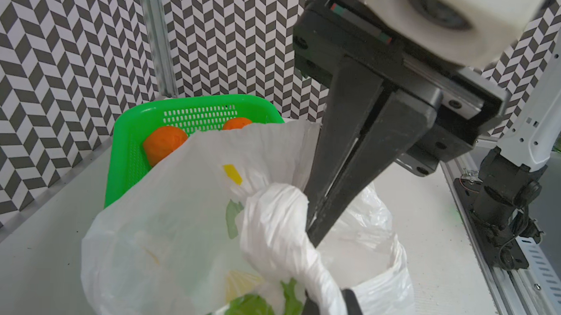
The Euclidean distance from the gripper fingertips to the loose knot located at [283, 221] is 3cm.
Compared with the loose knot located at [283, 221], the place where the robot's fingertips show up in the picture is lower.
